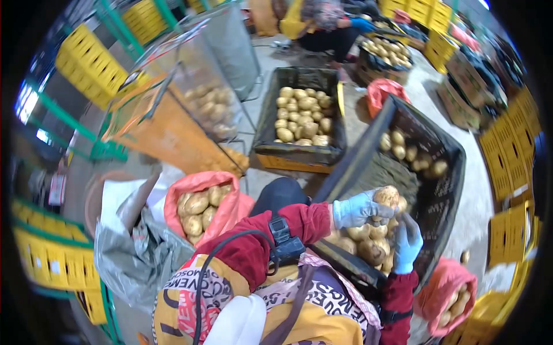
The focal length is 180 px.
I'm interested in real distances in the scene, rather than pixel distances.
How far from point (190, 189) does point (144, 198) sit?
0.27 m

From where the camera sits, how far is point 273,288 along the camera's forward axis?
0.782 ft

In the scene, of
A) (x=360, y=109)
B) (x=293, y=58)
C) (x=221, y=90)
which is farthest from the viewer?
(x=293, y=58)

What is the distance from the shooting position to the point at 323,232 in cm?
34.0

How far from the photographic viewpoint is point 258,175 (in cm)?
96.5

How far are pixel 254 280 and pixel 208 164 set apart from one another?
2.705 feet

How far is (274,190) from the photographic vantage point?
48.4 centimetres

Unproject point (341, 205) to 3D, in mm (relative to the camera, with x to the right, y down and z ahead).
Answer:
(130, 57, 340)

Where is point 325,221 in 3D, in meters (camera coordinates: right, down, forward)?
(0.096, 0.088, 0.335)

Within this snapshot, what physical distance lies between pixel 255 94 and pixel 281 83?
29.6cm

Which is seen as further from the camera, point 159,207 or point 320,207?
point 159,207

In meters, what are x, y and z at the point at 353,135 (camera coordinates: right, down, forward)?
(0.447, -0.243, 0.947)

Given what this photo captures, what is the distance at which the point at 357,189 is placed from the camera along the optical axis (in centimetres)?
60.6

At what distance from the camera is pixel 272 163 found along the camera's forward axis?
2.903 feet

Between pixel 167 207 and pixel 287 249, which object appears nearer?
pixel 287 249

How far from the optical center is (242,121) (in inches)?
41.63

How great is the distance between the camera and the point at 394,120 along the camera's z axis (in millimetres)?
566

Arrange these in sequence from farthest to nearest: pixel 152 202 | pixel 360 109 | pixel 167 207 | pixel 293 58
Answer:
pixel 293 58 → pixel 360 109 → pixel 152 202 → pixel 167 207

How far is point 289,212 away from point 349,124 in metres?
0.86

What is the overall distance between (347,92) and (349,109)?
153mm

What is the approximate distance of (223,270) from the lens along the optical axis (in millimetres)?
202

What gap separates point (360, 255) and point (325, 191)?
0.22 m

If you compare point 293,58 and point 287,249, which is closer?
point 287,249
